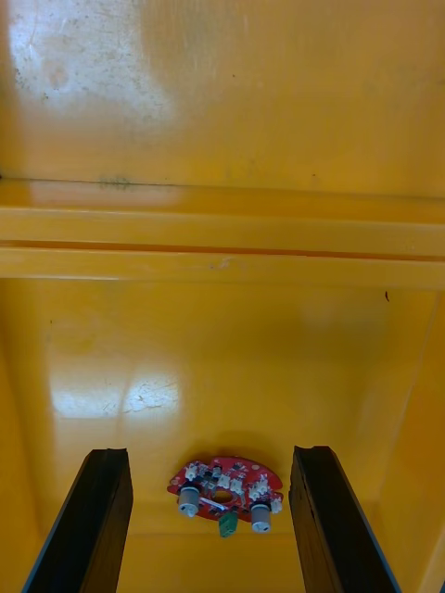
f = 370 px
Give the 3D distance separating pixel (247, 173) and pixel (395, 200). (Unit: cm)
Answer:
Estimated: 9.4 centimetres.
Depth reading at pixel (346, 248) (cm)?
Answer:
Its depth is about 16.8 centimetres.
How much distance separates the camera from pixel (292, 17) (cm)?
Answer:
Its depth is about 18.8 centimetres.
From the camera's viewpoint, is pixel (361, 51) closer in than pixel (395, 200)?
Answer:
Yes.
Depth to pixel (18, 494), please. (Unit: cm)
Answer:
Pixel (18, 494) sits about 28.1 centimetres away.
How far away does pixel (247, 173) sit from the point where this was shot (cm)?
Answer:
Around 21.6 centimetres.
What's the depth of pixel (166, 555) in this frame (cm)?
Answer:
32.5 centimetres, roughly.
